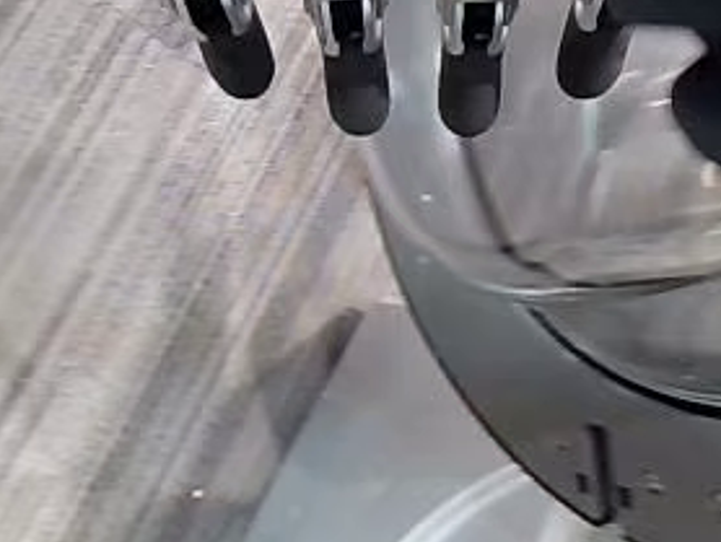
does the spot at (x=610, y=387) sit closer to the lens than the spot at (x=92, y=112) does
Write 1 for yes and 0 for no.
1

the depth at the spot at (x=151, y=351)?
24.4in

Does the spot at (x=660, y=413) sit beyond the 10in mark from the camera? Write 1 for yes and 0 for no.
1

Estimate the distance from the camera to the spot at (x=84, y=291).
23.5in

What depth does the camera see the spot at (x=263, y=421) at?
25.9in

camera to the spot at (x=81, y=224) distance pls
23.3in

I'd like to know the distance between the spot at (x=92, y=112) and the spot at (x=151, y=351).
7.0in

